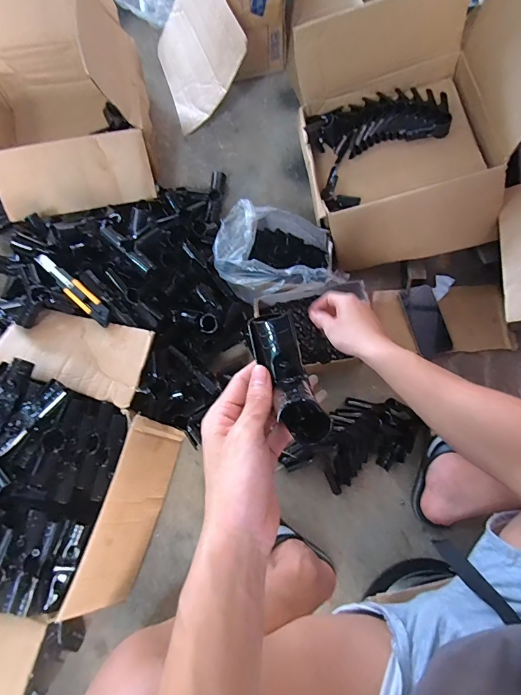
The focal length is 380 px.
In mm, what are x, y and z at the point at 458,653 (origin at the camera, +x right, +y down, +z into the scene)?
(174, 269, 331)

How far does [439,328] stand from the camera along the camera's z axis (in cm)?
75.9

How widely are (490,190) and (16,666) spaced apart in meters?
1.04

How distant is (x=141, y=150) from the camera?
776 millimetres

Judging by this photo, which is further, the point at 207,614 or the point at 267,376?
the point at 267,376

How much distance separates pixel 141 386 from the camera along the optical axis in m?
0.65

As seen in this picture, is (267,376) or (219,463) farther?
(267,376)

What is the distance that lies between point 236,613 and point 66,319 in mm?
587

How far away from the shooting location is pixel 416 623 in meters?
0.43

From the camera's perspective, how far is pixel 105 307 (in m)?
0.67

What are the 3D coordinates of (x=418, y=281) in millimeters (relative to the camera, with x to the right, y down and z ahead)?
(329, -138, 783)

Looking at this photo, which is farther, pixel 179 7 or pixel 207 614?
pixel 179 7

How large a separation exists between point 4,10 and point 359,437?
1137 mm

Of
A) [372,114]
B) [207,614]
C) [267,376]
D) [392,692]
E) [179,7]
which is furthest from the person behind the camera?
[179,7]

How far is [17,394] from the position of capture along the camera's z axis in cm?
58.3

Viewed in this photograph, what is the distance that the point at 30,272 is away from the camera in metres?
0.70

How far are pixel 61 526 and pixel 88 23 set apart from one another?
916 millimetres

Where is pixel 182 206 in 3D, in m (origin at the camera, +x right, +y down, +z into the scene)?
(-0.171, -0.310, 0.823)

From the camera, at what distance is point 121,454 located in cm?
59.7

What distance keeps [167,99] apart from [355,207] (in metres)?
0.62

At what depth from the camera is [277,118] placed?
958 millimetres

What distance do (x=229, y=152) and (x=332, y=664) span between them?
962mm

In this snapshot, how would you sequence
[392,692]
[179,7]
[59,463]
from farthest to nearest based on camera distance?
[179,7]
[59,463]
[392,692]
